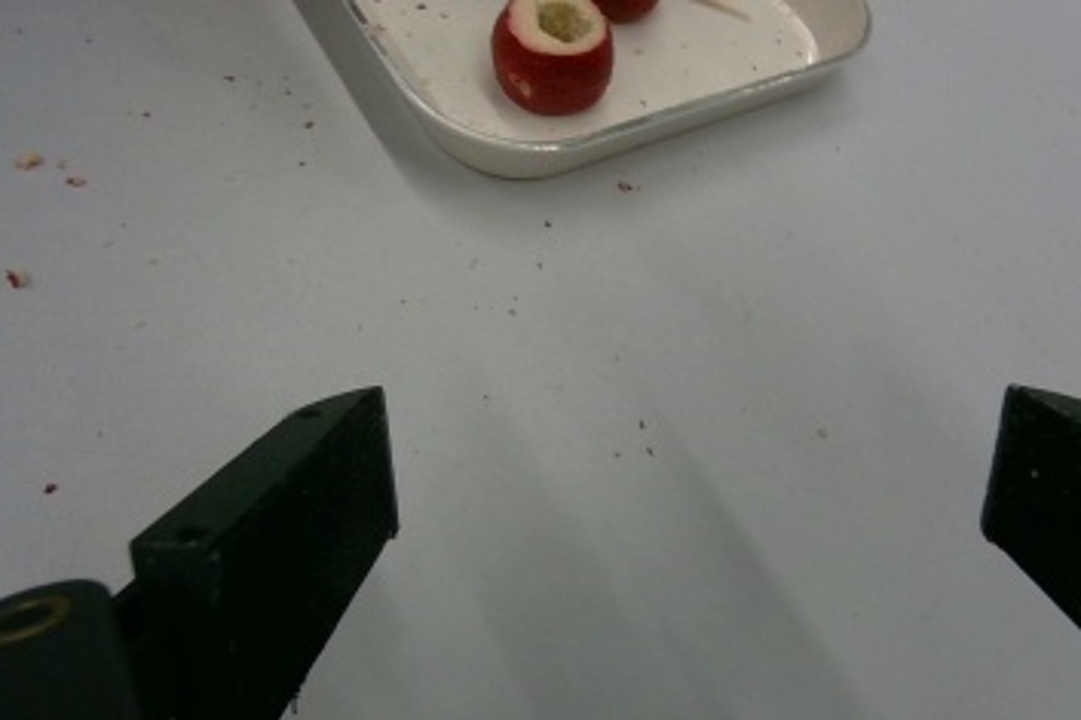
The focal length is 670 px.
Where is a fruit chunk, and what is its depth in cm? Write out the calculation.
Location: (552, 41)
Opposite edges: (494, 58), (610, 58)
Apparent size = 610 - 494 = 116 px
Actual size: about 2.8 cm
Distance = focal length * actual size / apparent size = 670 * 2.8 / 116 = 16.2 cm
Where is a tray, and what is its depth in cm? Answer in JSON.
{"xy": [715, 56], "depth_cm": 20.2}
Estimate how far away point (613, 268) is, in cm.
16.2
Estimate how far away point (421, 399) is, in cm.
13.6
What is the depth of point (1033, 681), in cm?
14.3
